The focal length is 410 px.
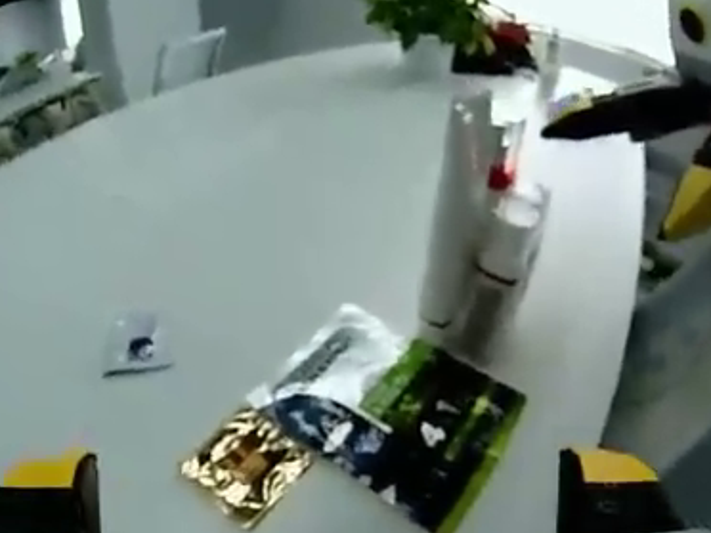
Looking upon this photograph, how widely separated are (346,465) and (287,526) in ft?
0.17

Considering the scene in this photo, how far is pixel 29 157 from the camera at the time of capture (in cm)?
68.8

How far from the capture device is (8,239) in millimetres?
416

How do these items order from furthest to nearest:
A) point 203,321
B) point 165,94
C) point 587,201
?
point 165,94 > point 587,201 > point 203,321

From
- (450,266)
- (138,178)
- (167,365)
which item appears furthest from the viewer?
(138,178)

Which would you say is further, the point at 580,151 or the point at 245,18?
the point at 245,18

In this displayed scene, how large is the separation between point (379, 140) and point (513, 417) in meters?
0.48

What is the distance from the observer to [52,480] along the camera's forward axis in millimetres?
66

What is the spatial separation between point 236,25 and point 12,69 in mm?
2202

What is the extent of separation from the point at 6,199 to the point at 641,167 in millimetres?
1178

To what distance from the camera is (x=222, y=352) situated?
286mm

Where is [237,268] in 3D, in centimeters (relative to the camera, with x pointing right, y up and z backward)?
(-10.8, -0.1, -36.3)

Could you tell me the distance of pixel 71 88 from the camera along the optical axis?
1.64 meters

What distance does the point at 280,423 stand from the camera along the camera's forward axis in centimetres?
24.1

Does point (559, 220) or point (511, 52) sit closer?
point (559, 220)

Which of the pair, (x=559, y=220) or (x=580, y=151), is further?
(x=580, y=151)

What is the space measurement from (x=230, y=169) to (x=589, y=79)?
1528 millimetres

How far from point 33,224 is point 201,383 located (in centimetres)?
42.3

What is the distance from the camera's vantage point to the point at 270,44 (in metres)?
2.60

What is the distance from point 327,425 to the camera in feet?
0.79

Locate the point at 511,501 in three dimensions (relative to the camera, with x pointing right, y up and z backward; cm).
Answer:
(9.6, -13.7, -19.8)

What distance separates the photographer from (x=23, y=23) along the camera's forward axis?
2.87 m

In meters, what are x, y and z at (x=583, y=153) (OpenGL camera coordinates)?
(0.411, 0.202, -0.621)
